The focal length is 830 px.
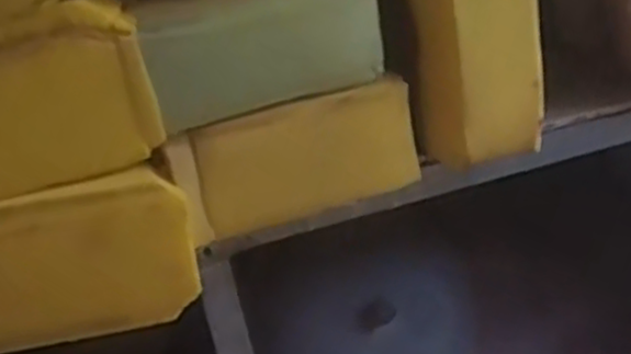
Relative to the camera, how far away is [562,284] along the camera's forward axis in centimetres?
99.8

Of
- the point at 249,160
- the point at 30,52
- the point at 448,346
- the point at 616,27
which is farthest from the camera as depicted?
the point at 448,346

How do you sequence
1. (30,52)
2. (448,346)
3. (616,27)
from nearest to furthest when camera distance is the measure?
(30,52), (616,27), (448,346)

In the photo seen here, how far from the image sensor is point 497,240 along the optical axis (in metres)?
0.96

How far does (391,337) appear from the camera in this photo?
0.92 meters

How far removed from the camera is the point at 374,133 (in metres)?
0.70

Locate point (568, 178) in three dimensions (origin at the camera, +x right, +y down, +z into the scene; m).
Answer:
(0.309, 0.001, 0.986)

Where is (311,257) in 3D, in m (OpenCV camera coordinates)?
(-0.004, 0.084, 0.870)

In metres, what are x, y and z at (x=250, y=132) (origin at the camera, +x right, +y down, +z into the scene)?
(-0.050, -0.035, 0.668)

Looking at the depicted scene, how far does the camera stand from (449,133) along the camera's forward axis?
0.73 m

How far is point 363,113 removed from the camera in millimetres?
695

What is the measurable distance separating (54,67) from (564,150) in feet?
1.58

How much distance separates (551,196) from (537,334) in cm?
17.1

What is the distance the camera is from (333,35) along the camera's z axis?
2.173 feet

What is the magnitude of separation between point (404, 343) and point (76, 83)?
478mm

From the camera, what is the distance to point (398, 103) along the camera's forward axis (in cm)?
70.2

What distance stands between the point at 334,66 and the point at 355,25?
3.6 centimetres

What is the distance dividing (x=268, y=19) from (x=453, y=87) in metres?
0.17

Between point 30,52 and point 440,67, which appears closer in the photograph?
point 30,52

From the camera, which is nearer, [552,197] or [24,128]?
[24,128]

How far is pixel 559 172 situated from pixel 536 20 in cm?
32.2

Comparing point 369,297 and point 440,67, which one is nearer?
point 440,67

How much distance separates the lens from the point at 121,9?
25.09 inches
